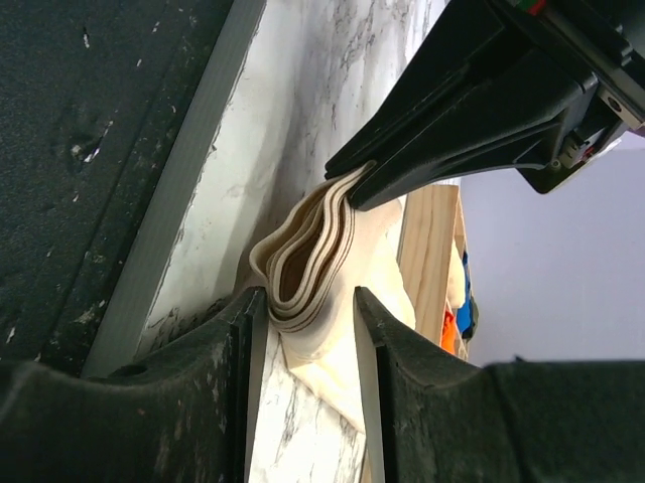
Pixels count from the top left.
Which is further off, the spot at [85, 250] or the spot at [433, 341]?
My answer is the spot at [433, 341].

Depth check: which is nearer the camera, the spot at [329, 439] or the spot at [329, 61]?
The spot at [329, 61].

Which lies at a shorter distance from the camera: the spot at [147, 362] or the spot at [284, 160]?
I'd say the spot at [147, 362].

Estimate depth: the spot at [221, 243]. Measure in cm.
Roughly 14 centimeters.

